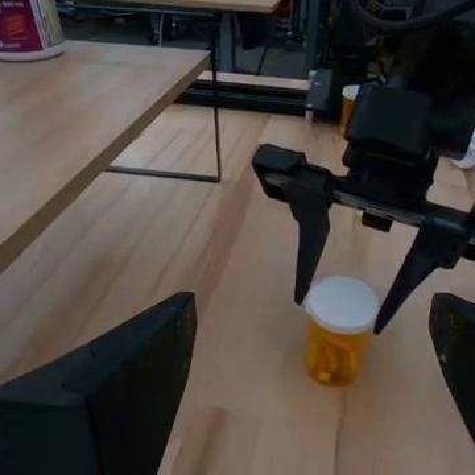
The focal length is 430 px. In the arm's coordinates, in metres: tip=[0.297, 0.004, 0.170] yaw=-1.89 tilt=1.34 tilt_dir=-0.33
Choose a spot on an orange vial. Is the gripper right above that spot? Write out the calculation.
Orange vial: pixel (337, 333)
Where the gripper would land: below the picture
Error right in the picture ≈ 0.031 m
Error up in the picture ≈ 0.108 m
Picture right, in the arm's axes = (cos(yaw), sin(yaw)) = (cos(-1.89), sin(-1.89)) = (-0.314, -0.949)
Picture up, in the arm's axes = (-sin(yaw), cos(yaw)) = (0.949, -0.314)
Move = error right · picture right + error up · picture up = 0.031 · (-0.314, -0.949) + 0.108 · (0.949, -0.314) = (0.093, -0.063) m
New position = tip + move = (0.297, 0.004) + (0.093, -0.063) = (0.390, -0.059) m
Length of the move = √(0.093² + (-0.063)²) = 0.112 m
Lined up (within 0.02 m)? 0.112 ≥ 0.02, so no
